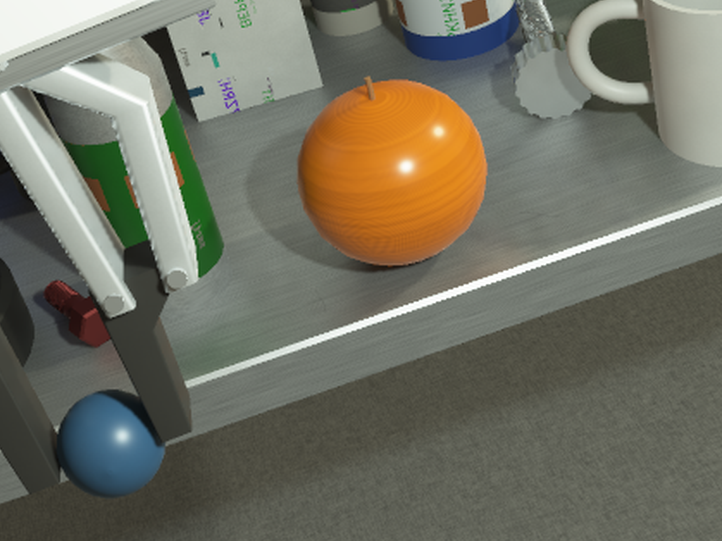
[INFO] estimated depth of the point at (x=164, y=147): 31.3 centimeters
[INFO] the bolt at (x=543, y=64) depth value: 67.9 centimeters
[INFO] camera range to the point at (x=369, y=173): 58.2 centimeters
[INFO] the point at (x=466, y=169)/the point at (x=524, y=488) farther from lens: The point at (x=524, y=488)
